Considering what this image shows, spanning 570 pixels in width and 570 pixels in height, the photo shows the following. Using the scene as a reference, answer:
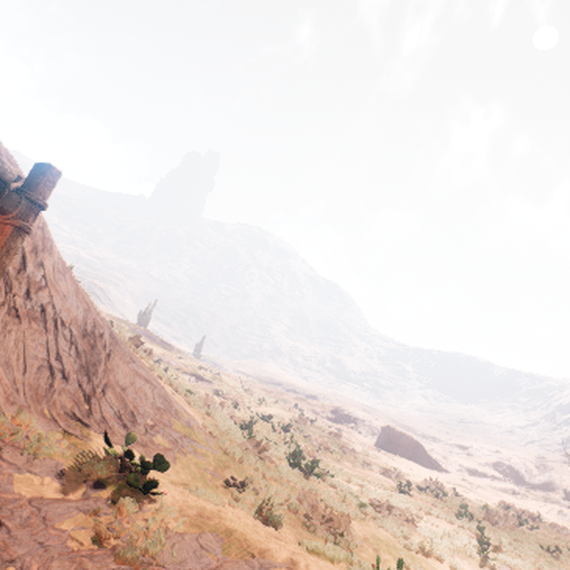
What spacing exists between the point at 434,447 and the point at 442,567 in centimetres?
5447

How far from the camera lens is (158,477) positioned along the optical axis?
8.16m

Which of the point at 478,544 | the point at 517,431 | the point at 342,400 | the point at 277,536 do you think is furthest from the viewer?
the point at 517,431

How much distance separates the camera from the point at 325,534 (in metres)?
9.14

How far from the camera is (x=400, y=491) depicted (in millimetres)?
22919

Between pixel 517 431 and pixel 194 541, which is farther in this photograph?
pixel 517 431

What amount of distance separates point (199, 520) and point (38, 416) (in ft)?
9.71

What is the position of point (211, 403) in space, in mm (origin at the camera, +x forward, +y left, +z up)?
(18223, 2441, -3981)

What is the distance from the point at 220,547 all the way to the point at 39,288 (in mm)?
5429

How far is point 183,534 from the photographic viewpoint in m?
6.49

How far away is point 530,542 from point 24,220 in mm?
21703

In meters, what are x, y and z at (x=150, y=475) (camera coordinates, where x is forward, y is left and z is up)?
(8.07, 1.96, -2.78)

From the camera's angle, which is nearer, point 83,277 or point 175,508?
point 175,508

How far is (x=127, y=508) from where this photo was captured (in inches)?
262

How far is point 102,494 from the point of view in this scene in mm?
6919

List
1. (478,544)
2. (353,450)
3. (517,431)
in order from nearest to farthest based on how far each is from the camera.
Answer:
(478,544)
(353,450)
(517,431)

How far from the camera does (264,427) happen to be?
27.8 metres

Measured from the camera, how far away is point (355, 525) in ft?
37.1

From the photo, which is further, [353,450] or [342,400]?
[342,400]

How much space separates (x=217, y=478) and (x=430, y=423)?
7395cm

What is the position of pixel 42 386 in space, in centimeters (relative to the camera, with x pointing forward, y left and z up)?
(838, 373, -151)

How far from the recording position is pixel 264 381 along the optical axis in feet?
230

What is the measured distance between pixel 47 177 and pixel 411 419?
258 ft
